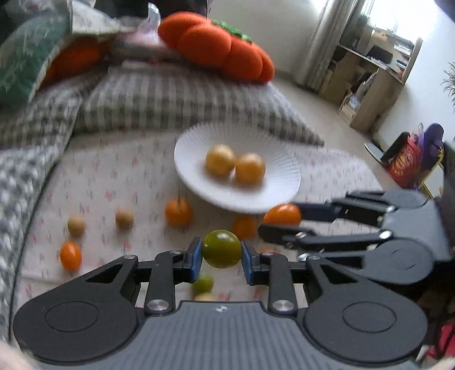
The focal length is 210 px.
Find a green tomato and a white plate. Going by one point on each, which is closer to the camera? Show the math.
Green tomato: at (221, 251), depth ≈ 13.9 cm
White plate: at (280, 185), depth ≈ 34.1 cm
Depths: 13.9 < 34.1
Closer: green tomato
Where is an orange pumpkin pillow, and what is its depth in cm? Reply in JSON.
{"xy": [210, 44], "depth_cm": 40.6}
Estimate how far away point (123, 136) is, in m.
0.379
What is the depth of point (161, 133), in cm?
40.3
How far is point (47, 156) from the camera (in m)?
0.262
